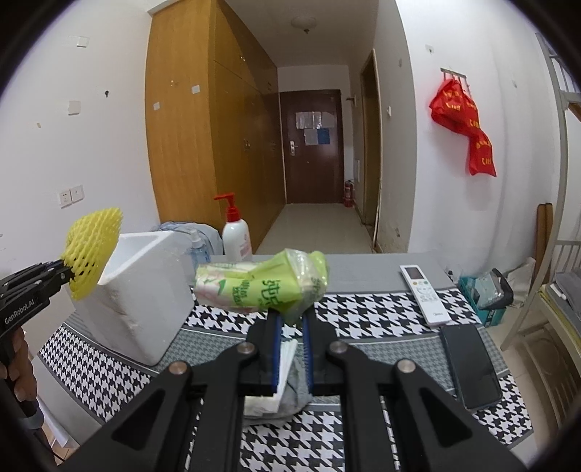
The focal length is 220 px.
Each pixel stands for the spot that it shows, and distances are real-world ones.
[INFO] est. distance the spot at (268, 241) to the spot at (128, 252): 2.19 m
[INFO] the spot at (200, 184) distance from viewpoint: 1.43 m
[INFO] estimated depth of the spot at (268, 241): 2.55 m
[INFO] which farther the spot at (318, 407) vs the spot at (128, 252): the spot at (128, 252)
[INFO] depth to the spot at (357, 207): 3.26 m
[INFO] the spot at (383, 151) range from camera: 1.74 m
[INFO] the spot at (357, 207) to the spot at (200, 184) straight line: 2.48 m
